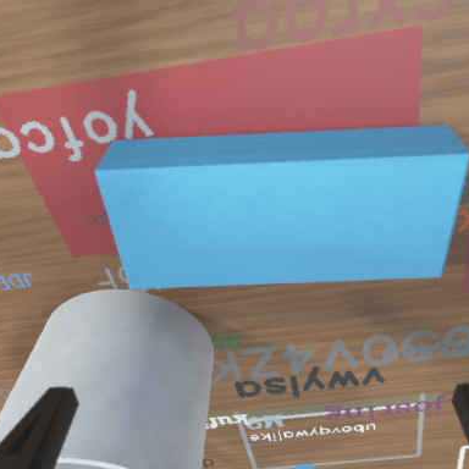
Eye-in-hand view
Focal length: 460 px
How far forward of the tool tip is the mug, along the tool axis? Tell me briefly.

3.8 centimeters from the fingertips.

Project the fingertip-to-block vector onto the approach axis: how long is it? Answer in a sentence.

I'd say 5.8 centimeters.

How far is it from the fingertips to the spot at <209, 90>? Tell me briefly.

9.7 centimeters from the fingertips.

